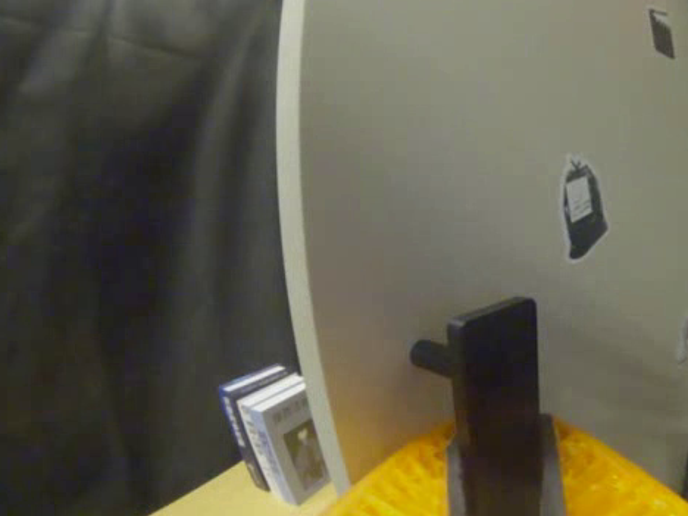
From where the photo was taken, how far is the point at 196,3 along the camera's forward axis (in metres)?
0.781

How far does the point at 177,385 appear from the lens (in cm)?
85.3

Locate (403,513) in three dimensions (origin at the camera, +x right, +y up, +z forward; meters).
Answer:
(0.008, -0.066, 0.095)

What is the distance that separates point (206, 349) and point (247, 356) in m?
0.106

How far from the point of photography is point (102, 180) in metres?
0.717

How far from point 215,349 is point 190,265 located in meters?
0.188

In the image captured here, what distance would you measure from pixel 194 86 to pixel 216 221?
0.291 m

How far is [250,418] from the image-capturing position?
0.759 meters

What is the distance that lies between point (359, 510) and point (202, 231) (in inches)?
33.24

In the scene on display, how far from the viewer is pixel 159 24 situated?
729 mm

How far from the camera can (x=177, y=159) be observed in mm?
832

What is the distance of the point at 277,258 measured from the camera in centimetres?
103.4

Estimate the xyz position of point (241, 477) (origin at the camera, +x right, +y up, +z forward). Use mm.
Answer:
(-253, -510, 904)

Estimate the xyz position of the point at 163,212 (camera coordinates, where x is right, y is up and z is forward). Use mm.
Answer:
(-331, 84, 826)

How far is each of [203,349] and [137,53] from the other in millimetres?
610

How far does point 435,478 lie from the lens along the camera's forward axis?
0.109 meters

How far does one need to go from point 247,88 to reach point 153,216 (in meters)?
0.353

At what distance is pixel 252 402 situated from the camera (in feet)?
2.521
